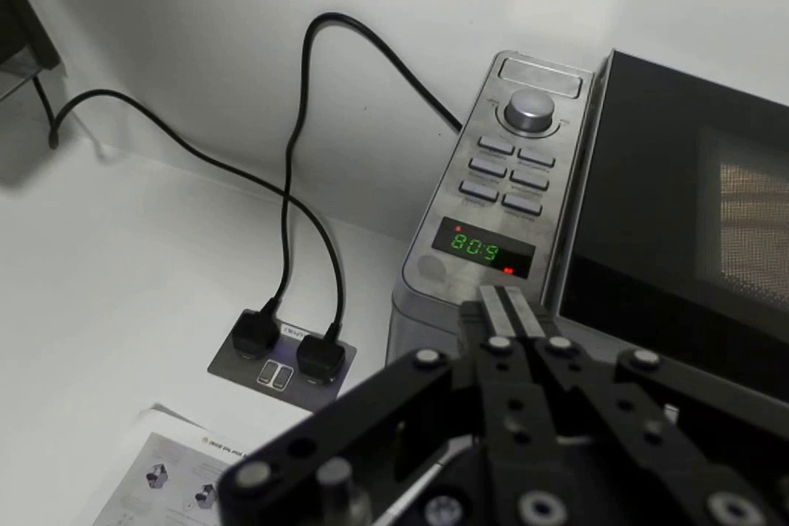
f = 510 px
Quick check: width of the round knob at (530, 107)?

Maybe 3.0cm.

